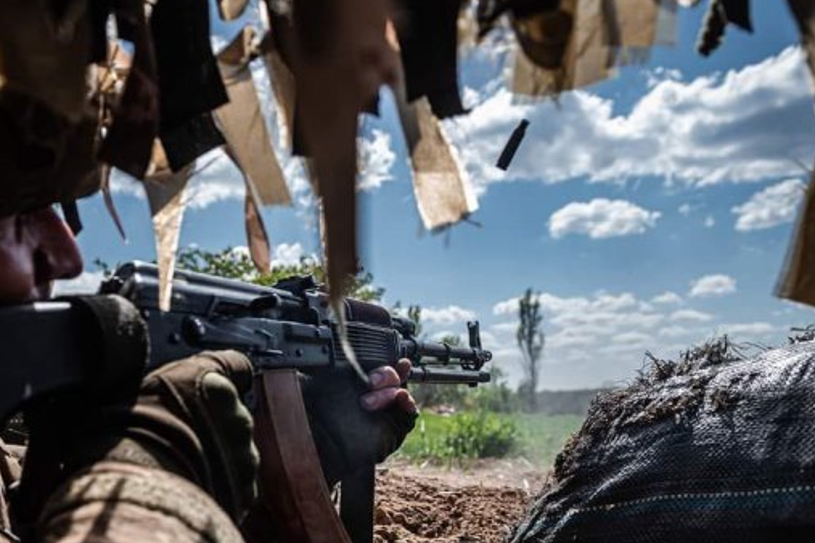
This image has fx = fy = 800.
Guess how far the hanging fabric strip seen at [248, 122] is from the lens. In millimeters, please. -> Maybe 682 mm.
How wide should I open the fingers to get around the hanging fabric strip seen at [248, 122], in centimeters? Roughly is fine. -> The hanging fabric strip seen at [248, 122]: about 4 cm.
